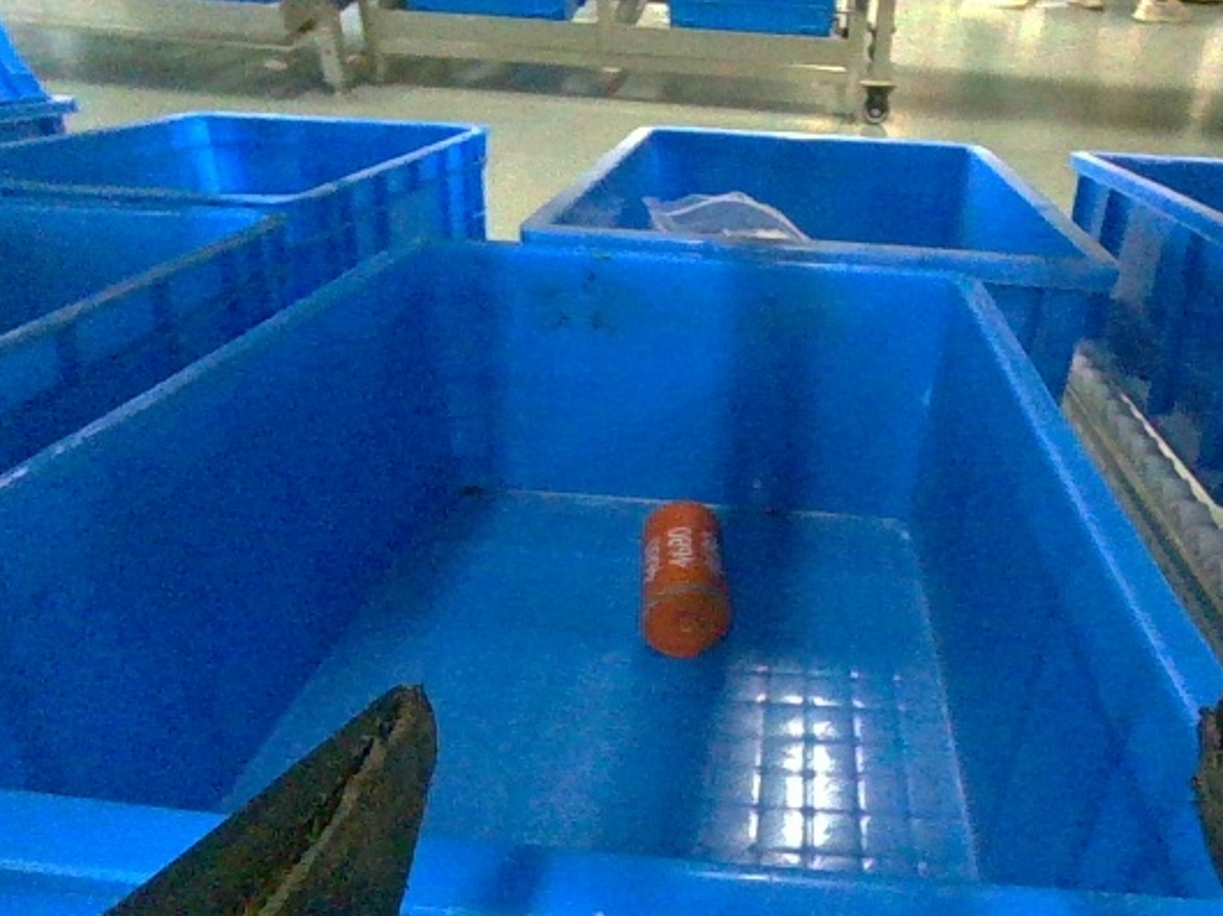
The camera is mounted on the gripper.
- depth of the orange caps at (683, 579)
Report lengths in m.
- 0.457 metres from the camera.
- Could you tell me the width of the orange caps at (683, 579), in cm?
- I'd say 4.2 centimetres.
